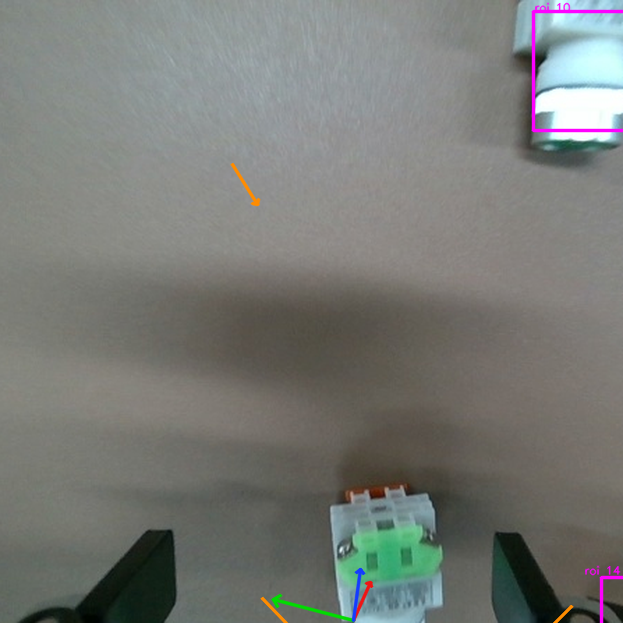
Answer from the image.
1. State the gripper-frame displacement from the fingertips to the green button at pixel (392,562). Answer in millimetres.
18 right, 16 down, 20 forward
